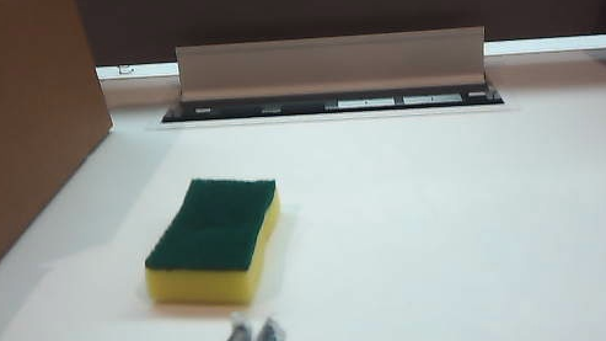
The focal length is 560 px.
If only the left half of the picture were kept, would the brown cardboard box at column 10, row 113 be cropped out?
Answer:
No
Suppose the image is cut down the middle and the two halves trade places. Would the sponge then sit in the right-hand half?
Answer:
Yes
